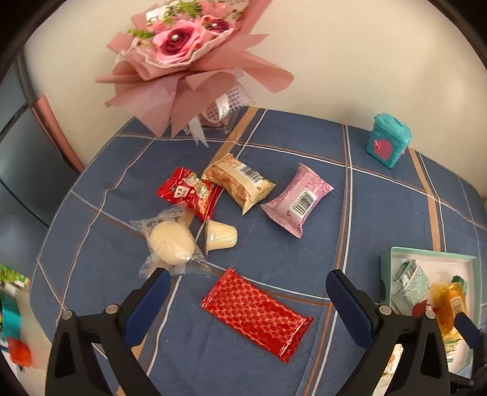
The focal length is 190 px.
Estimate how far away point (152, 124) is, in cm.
23.9
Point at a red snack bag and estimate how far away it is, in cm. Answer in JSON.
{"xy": [183, 186], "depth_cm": 24.0}
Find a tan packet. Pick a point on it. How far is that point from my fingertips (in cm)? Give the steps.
Where the fingertips would meet: pixel (246, 262), depth ≈ 13.1 cm
Tan packet: pixel (246, 185), depth ≈ 24.5 cm
Forward = object depth − fingertip depth = 24.5 − 13.1 = 11.4 cm
Right of the fingertips ≈ 0.0 cm
Down from the fingertips ≈ -7.3 cm
Straight-line distance = √(forward² + right² + down²) = √(11.4² + 0.0² + (-7.3)²) = 13.5 cm
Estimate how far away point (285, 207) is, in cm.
23.0
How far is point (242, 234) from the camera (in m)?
0.247
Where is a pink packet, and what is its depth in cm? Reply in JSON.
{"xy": [291, 208], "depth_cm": 22.7}
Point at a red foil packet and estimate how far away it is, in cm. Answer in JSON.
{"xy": [236, 301], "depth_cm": 19.7}
